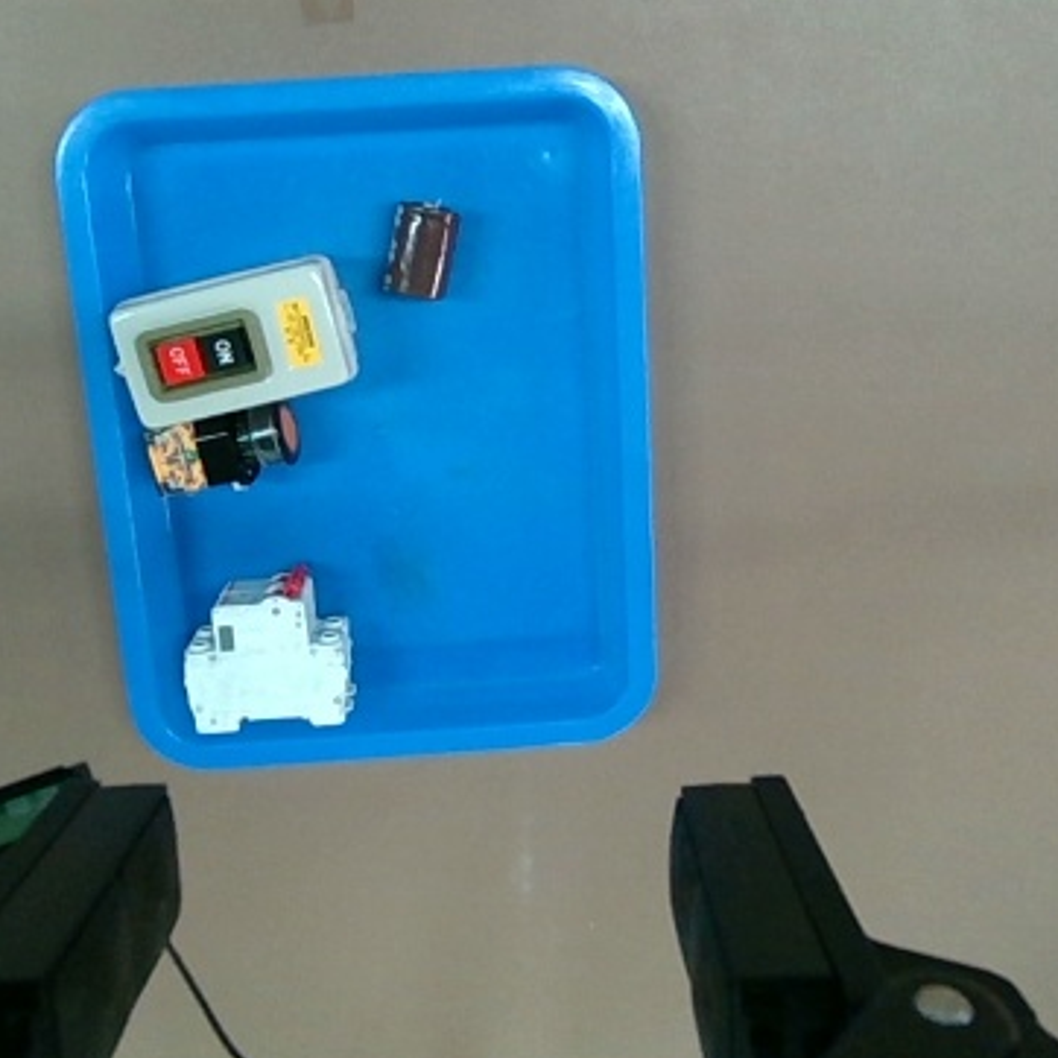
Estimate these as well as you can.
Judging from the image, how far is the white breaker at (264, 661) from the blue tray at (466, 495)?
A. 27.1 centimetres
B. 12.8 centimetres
B
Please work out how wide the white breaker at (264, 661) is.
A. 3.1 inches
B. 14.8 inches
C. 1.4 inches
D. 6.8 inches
A
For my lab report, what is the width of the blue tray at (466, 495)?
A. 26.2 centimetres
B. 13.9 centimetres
A
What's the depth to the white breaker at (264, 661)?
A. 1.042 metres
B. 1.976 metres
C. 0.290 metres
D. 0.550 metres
D
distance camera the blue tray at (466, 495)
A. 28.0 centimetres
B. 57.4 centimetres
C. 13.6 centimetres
B
